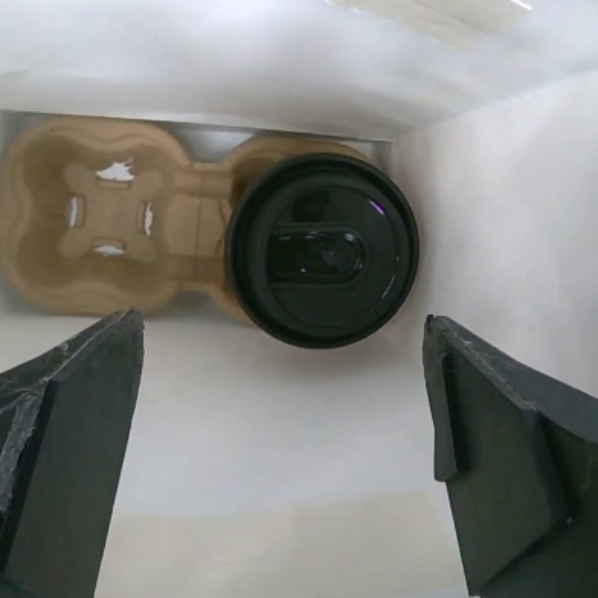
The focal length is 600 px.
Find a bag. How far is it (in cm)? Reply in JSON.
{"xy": [464, 37], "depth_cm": 15.0}
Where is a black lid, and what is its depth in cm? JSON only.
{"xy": [322, 240], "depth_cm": 25.6}
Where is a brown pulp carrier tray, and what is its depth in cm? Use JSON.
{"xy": [112, 223], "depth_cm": 36.1}
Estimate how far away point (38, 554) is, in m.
0.089
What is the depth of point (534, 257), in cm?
16.9
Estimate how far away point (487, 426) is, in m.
0.101
